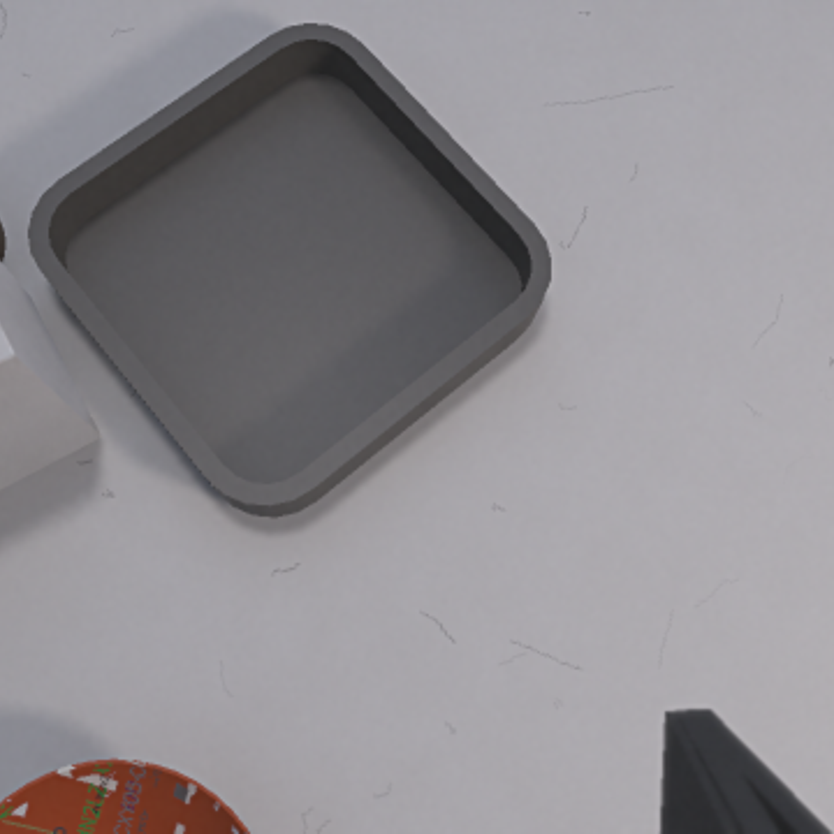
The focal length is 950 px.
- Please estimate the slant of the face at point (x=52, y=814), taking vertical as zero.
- 47°.
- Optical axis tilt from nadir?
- 16°.
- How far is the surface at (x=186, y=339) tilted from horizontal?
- 0°.
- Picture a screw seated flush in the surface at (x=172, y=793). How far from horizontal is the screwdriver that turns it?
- 45°.
